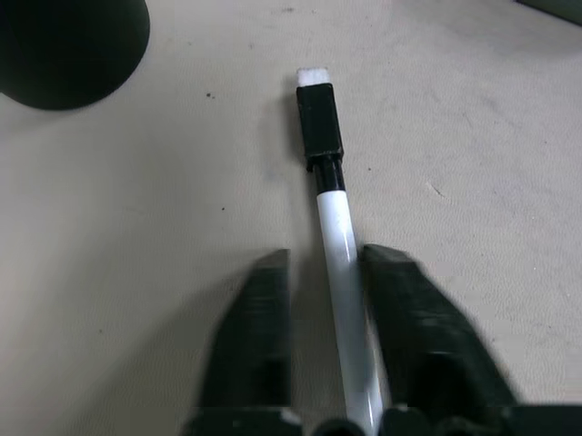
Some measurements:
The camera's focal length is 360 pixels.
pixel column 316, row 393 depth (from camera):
10.2 centimeters
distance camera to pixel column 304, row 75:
11.8 centimeters
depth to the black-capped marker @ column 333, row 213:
10.6 centimeters
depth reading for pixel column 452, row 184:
11.5 centimeters
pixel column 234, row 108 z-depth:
12.2 centimeters
